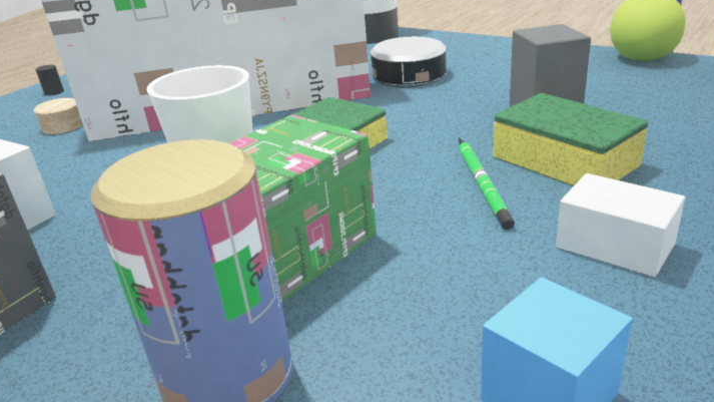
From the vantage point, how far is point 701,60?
687 mm

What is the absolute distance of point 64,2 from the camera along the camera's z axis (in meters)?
0.560

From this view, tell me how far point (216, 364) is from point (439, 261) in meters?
0.172

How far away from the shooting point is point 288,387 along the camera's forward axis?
1.023 feet

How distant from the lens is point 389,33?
2.788ft

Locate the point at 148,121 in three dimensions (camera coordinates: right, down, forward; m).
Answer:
(-0.205, -0.078, 0.625)

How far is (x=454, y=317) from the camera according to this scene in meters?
0.346

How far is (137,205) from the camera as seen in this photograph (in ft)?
0.772

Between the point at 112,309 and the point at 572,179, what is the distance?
33.1 centimetres

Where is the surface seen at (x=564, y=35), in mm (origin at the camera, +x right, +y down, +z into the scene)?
(181, -144, 536)

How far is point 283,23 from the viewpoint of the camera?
2.006 feet

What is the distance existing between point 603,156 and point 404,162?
162 millimetres

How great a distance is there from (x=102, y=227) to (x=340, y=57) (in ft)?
1.409

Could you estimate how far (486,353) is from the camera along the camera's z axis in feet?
0.905

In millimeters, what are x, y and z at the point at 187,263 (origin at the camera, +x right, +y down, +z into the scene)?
(-66, 24, 244)

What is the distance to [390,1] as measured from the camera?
2.731 feet
